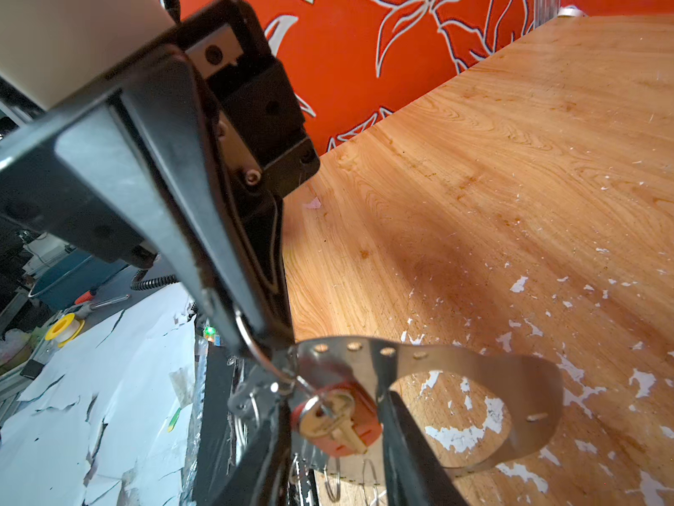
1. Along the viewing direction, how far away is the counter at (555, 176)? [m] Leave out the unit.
0.328
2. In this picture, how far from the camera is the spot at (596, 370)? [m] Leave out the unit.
0.201
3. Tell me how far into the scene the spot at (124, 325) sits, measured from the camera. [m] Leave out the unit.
0.511
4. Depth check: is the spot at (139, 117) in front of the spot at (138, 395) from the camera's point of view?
Yes
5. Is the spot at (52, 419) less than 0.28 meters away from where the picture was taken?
No
